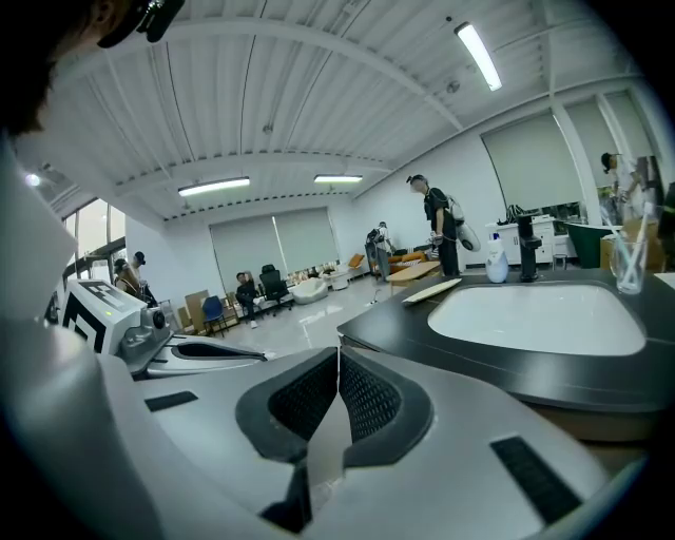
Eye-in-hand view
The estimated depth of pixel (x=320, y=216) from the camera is 487 centimeters.
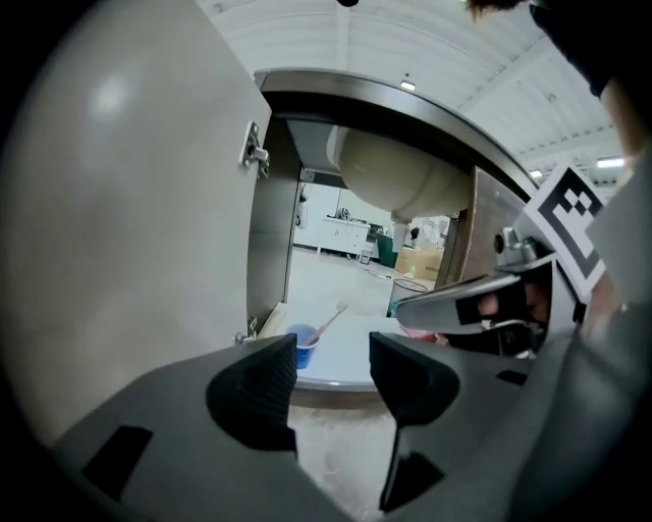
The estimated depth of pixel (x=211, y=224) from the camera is 12 centimeters.
